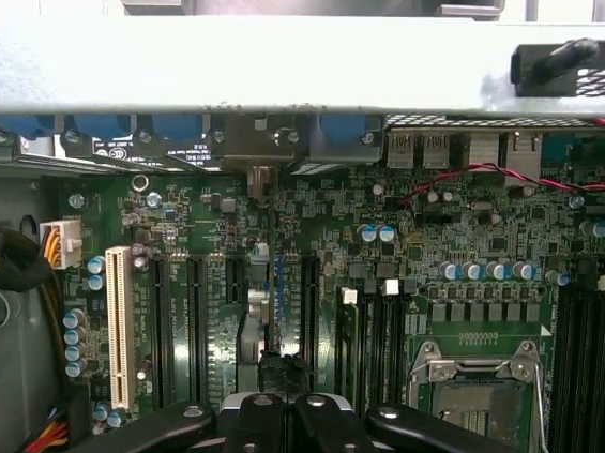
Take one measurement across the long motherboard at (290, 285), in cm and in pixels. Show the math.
Physical size ~ 27.5 cm
Edge pixels: (62, 274), (559, 299)
Size in pixels = sqrt((559 - 62)**2 + (299 - 274)**2) = 498 px
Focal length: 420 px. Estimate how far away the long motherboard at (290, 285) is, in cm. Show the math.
Depth = focal length * physical size / size in pixels = 420 * 27.5 / 498 = 23.2 cm
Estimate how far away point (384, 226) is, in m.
0.22
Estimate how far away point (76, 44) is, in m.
0.07
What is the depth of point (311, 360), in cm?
23.2
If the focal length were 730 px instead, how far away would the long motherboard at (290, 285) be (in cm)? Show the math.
Depth = focal length * physical size / size in pixels = 730 * 27.5 / 498 = 40.3 cm
